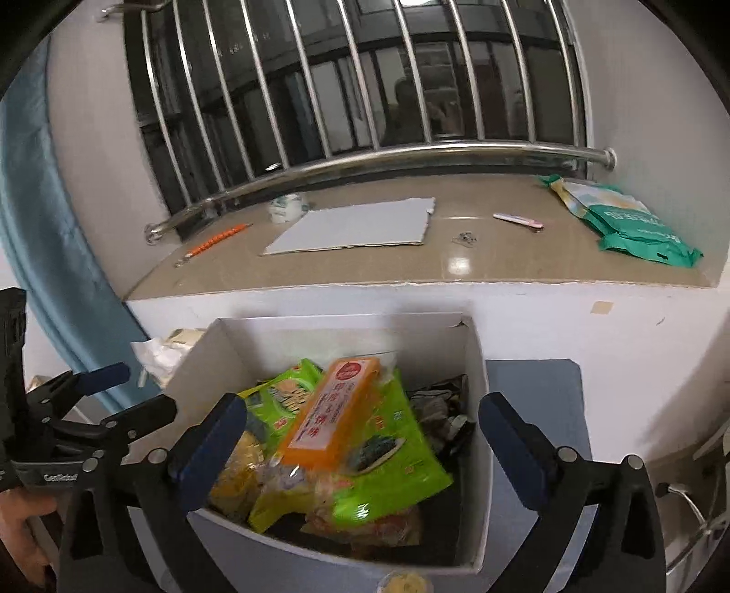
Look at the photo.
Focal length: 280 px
sensor-to-point at (578,361) distance ... 0.293 metres
the point at (262,519) depth ... 0.181 metres
estimated depth of the point at (353,520) ... 0.142 metres
